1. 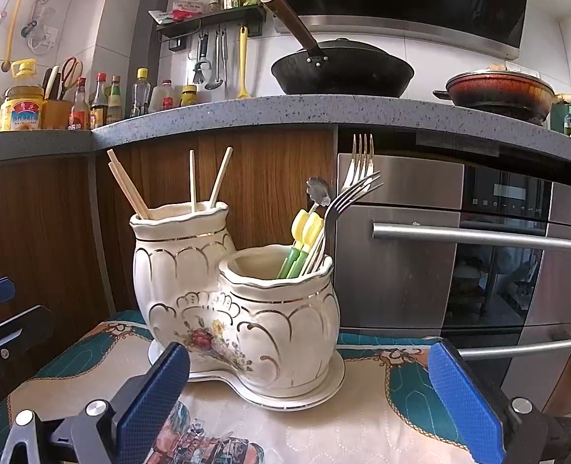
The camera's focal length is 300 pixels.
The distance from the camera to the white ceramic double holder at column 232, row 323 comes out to 189 millimetres.
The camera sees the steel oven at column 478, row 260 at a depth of 421 millimetres.
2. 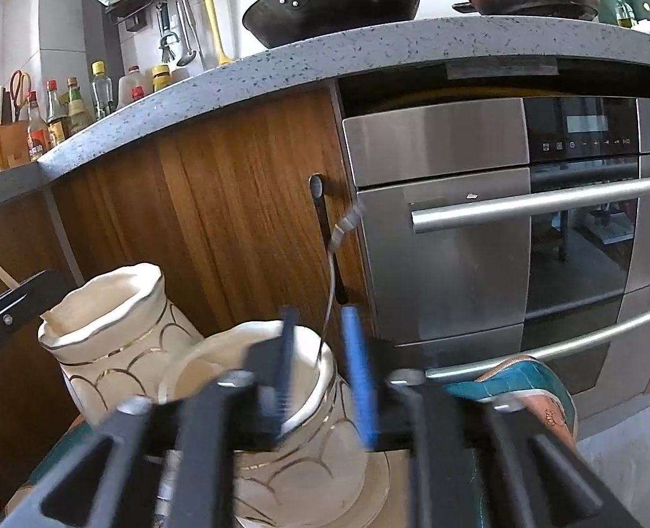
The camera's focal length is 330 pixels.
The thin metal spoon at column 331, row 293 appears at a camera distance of 384 millimetres.
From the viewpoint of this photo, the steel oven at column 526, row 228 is 333 millimetres away.
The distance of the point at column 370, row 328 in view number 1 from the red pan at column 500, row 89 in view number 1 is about 633 millimetres.
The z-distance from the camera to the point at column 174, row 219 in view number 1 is 199 millimetres.
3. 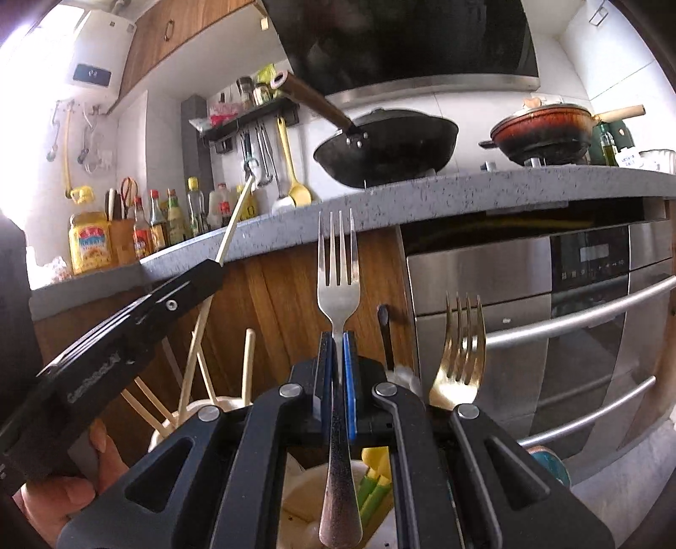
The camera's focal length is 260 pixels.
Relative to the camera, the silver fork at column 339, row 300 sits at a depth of 139 millimetres.
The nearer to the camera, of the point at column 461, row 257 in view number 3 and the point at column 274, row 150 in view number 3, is the point at column 461, row 257 in view number 3.
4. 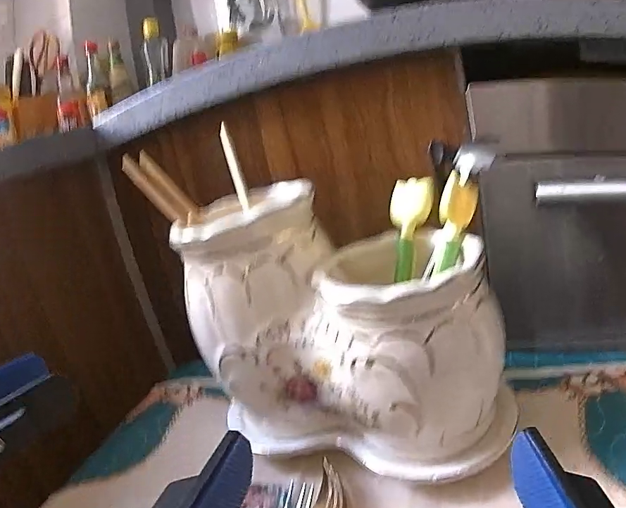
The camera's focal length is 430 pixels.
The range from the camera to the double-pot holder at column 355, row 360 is 182 millimetres.
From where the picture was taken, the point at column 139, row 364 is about 590 millimetres away.
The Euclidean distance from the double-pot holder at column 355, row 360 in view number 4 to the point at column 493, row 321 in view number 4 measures 68 millimetres.
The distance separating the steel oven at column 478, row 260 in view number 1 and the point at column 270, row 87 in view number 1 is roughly 867 millimetres.
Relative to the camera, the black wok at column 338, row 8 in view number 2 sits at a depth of 414 millimetres.
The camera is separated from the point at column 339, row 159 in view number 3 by 511 millimetres.
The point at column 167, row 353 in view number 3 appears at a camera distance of 449 millimetres.
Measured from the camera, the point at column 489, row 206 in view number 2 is 291 millimetres away.
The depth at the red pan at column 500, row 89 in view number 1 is 510 millimetres.
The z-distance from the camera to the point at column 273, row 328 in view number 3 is 372 millimetres.
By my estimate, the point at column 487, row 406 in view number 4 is 190 millimetres from the camera.
